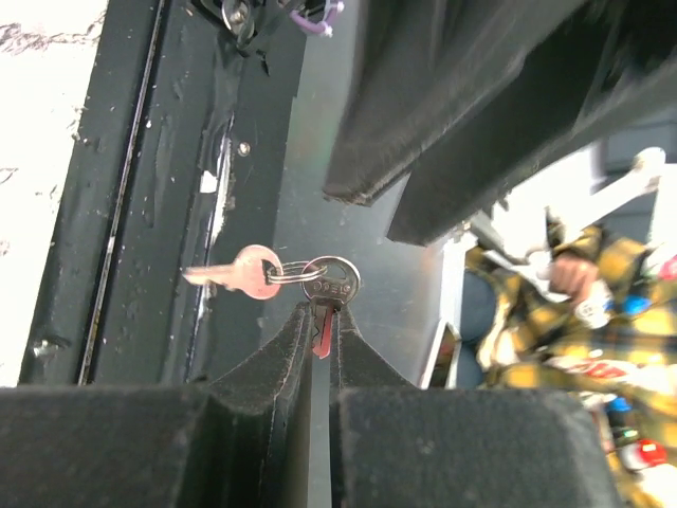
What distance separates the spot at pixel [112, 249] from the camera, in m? 0.248
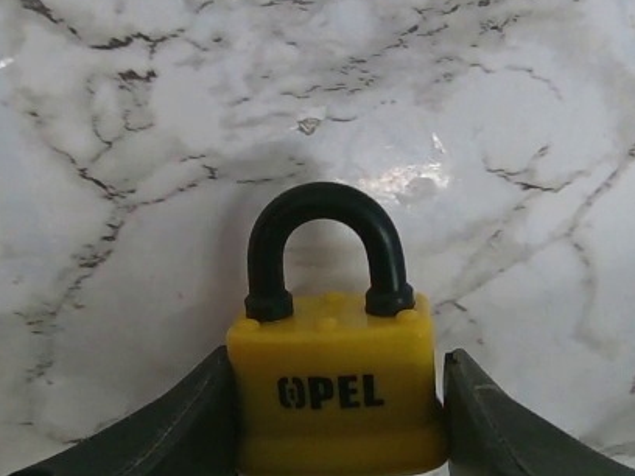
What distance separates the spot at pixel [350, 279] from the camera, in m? 0.157
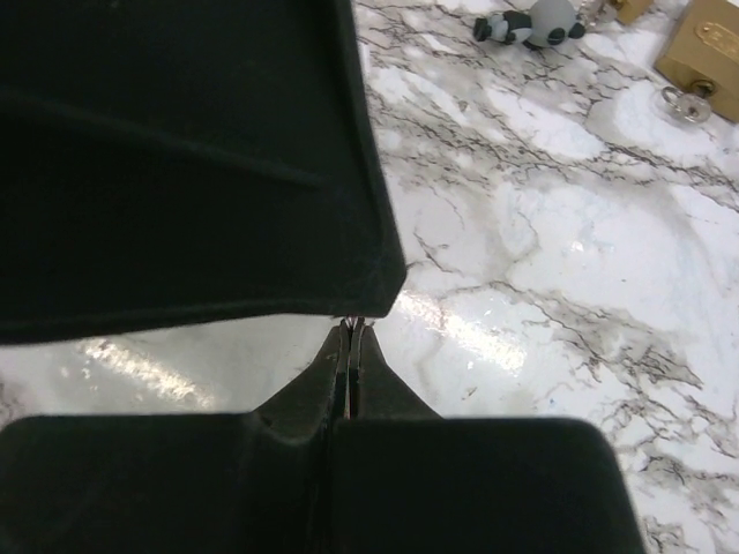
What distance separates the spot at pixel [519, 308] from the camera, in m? 0.245
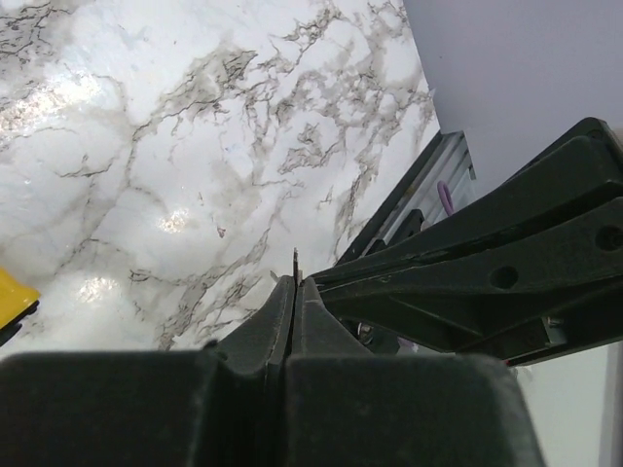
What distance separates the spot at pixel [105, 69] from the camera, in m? 0.230
